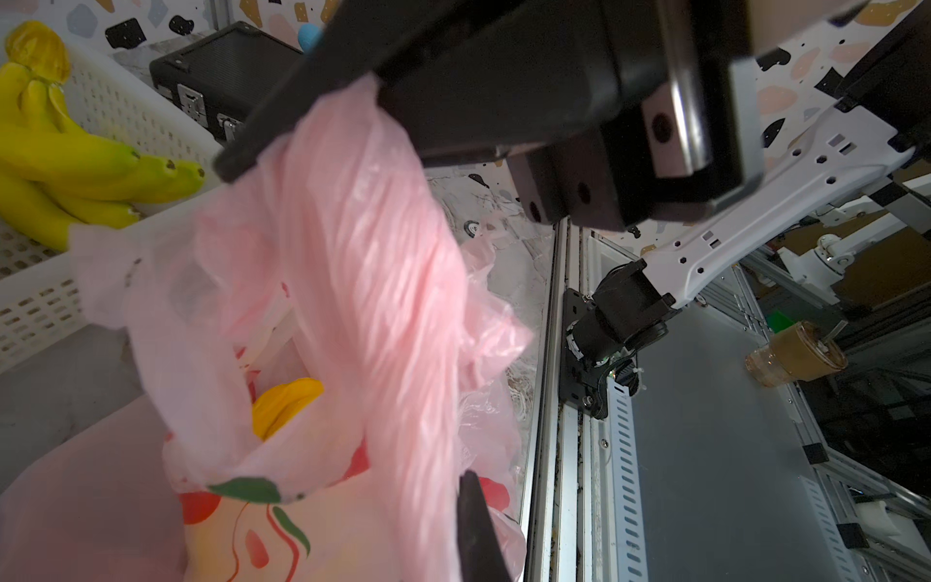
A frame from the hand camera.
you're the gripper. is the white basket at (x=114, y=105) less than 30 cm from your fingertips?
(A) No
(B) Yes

(A)

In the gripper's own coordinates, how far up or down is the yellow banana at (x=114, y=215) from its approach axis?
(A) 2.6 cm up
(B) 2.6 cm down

(A)

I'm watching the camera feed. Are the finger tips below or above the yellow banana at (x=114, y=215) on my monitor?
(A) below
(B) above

(A)

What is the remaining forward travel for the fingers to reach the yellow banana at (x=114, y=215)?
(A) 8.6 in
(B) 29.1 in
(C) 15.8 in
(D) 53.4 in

(A)

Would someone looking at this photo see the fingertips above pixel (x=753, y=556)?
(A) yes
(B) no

(A)

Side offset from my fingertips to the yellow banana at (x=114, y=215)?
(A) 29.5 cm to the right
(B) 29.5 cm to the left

(B)

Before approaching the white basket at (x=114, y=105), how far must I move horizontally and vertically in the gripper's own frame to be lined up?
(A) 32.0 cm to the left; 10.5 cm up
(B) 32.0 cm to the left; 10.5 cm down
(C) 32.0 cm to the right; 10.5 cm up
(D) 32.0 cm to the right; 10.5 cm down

(A)

